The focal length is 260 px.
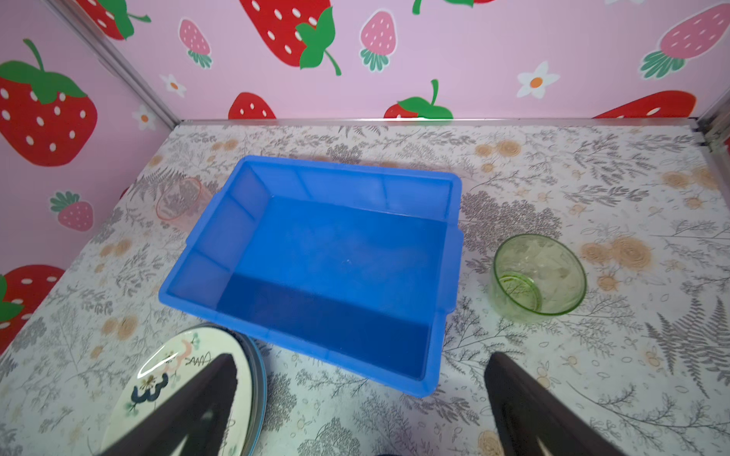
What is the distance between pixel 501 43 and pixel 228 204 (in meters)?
0.509

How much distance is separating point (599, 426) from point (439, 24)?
0.537 meters

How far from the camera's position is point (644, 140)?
0.418 metres

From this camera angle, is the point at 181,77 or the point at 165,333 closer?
the point at 165,333

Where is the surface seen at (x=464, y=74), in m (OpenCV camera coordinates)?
(0.181, -0.264, 0.470)

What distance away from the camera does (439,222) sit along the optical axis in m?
0.412

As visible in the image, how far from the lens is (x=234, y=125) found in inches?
26.33

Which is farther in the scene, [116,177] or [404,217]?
[116,177]

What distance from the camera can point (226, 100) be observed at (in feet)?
2.169

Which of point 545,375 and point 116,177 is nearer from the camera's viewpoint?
point 545,375

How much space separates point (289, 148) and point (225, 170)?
0.156 meters

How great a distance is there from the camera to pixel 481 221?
406 mm

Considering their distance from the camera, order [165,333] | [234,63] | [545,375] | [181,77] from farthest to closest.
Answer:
[181,77] → [234,63] → [165,333] → [545,375]

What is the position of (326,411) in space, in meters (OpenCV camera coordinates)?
(-0.049, 0.215, 0.329)

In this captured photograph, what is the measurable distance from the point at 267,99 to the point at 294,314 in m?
0.500

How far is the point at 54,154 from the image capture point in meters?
0.544

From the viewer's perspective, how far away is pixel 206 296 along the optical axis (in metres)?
0.401

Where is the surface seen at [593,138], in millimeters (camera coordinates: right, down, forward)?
(385, -141, 439)

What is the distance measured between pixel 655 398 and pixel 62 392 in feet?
2.627

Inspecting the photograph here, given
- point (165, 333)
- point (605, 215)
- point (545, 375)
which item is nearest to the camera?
point (545, 375)

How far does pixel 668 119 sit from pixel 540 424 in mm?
645

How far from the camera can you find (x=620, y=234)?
1.179 feet

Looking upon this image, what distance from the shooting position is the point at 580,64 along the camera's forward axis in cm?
41.7
